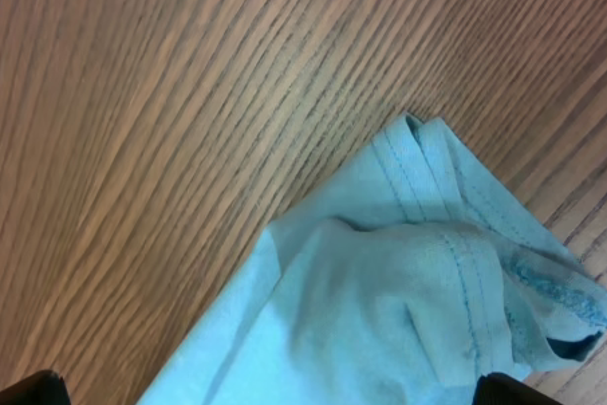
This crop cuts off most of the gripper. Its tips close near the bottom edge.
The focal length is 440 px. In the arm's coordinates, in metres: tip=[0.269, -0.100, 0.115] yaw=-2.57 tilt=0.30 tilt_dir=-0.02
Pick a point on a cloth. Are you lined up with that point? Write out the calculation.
Cloth: at (405, 290)
Where the gripper would land: (323, 269)
Gap right in the picture ~ 0.032 m
Gap up in the picture ~ -0.002 m
Picture right, in the arm's axes = (cos(yaw), sin(yaw)) = (cos(-2.57), sin(-2.57)) = (-0.841, -0.541)
Picture up, in the arm's axes = (-sin(yaw), cos(yaw)) = (0.541, -0.841)
Move = gap right * picture right + gap up * picture up = 0.032 * (-0.841, -0.541) + (-0.002) * (0.541, -0.841) = (-0.028, -0.016) m
Target = tip + move = (0.269, -0.100) + (-0.028, -0.016) = (0.241, -0.116) m
Distance to move = sqrt((-0.028)**2 + (-0.016)**2) = 0.032 m
Lined up (within 0.02 m)? 0.032 >= 0.02, so no
